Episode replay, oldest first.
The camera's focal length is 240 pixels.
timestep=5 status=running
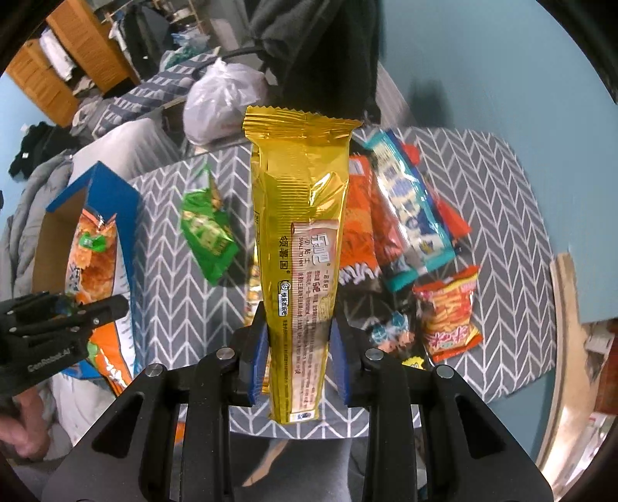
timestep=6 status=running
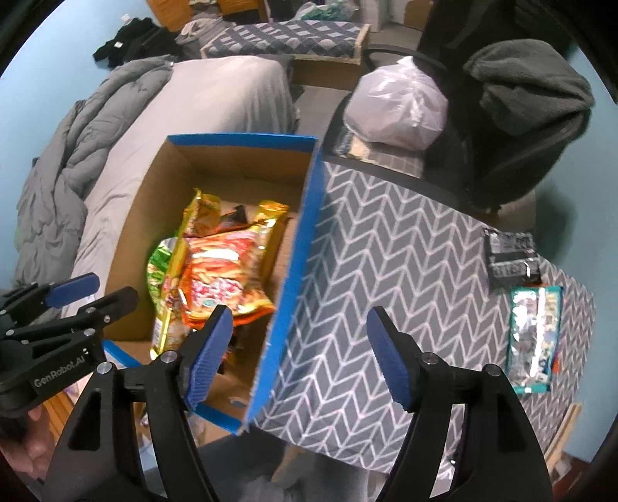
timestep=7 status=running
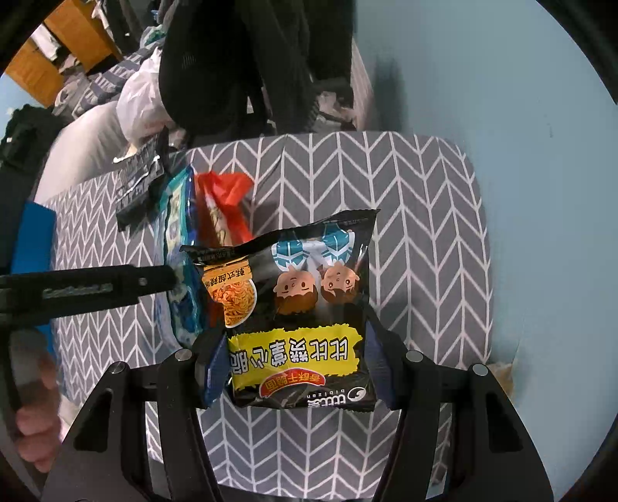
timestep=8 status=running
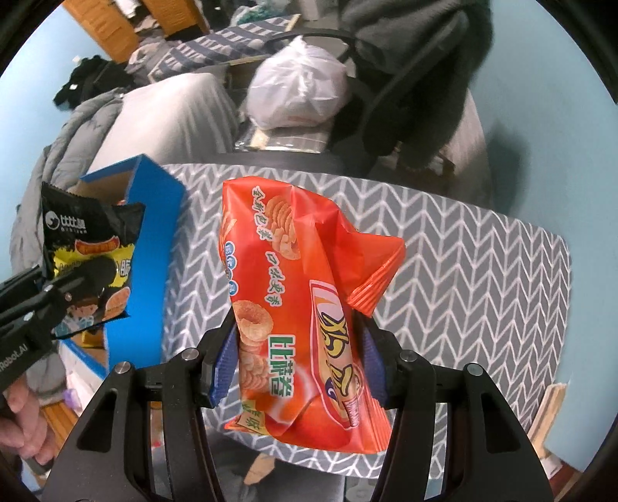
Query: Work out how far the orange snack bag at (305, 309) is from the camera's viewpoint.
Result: Looks like 9.9 centimetres.
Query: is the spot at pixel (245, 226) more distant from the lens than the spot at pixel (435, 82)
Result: no
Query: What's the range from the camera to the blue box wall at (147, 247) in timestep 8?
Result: Roughly 28.0 centimetres.
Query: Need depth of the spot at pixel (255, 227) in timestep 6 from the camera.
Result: 19.8 centimetres from the camera.
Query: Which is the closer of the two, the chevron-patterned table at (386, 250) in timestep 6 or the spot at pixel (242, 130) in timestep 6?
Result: The chevron-patterned table at (386, 250) in timestep 6, I think.
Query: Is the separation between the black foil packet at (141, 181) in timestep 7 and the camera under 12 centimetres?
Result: no
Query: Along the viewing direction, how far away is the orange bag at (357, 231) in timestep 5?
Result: About 19.3 centimetres from the camera.
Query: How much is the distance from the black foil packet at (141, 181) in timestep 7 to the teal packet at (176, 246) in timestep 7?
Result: They're about 11.8 centimetres apart.
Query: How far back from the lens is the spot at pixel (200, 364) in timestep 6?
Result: That's 7.9 centimetres.
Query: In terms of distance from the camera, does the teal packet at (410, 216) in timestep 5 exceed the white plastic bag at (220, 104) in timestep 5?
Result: no
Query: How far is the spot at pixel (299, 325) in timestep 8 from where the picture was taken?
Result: That's 9.8 centimetres.
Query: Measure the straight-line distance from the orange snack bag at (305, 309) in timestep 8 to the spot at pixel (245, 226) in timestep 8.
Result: Somewhere around 4.4 centimetres.
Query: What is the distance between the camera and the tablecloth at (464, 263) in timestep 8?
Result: That's 24.5 centimetres.
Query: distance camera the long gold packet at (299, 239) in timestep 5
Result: I'd estimate 9.2 centimetres.
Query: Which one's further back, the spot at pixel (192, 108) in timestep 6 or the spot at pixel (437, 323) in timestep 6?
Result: It would be the spot at pixel (192, 108) in timestep 6.
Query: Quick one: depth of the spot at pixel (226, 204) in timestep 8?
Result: Around 10.4 centimetres.
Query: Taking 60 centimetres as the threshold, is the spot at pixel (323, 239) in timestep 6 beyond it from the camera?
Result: no
